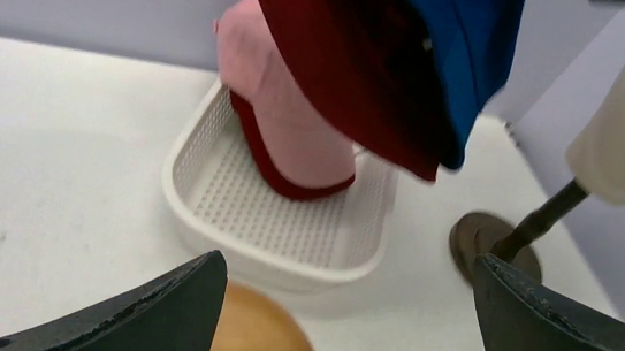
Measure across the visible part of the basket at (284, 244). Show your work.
True size ≈ 23.4 cm
Opposite edges: (170, 154), (382, 255)
Size in pixels = √((382 - 170)² + (255 - 154)²) = 235 px
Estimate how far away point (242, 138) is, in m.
0.601
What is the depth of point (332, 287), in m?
0.505
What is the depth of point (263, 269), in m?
0.448
